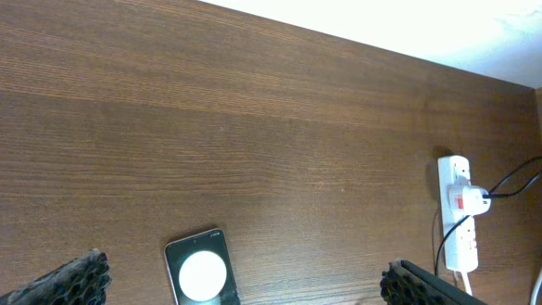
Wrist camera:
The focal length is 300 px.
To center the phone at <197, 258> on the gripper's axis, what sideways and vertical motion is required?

left by 6.3 centimeters, down by 17.5 centimeters

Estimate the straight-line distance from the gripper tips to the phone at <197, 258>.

roughly 27.0 centimeters

